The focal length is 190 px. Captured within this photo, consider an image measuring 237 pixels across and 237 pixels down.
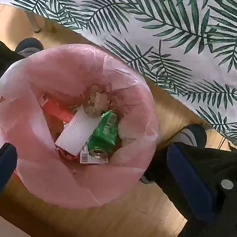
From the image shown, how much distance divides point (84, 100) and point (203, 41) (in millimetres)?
374

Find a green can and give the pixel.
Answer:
(103, 131)

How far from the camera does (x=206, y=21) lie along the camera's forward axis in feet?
0.521

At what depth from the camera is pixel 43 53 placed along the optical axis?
1.124 feet

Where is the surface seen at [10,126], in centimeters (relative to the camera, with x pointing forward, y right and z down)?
(33.3, -21.7, 2.3)

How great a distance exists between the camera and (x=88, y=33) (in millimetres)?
302

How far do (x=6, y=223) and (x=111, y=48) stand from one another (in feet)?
1.367

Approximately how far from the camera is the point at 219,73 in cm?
21.9

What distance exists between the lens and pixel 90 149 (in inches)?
19.88

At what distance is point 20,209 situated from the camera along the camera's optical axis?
0.562 m

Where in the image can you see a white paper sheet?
(76, 134)

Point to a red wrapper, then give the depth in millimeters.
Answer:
(58,111), 479 millimeters

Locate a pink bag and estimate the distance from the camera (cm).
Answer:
(32, 103), 38.9 cm

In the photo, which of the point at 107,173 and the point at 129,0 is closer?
the point at 129,0

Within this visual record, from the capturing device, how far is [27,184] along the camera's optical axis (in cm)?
30.2

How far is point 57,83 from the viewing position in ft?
1.397

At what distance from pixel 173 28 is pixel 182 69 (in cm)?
7.8

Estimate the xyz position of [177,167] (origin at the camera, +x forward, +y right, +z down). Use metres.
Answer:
(0.106, 0.036, 0.030)

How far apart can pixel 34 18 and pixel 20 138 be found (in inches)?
19.45

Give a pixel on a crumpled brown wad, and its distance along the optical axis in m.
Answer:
(97, 99), 0.468 m

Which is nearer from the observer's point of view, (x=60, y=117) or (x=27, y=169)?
(x=27, y=169)

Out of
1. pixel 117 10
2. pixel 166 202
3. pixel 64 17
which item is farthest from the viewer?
pixel 166 202
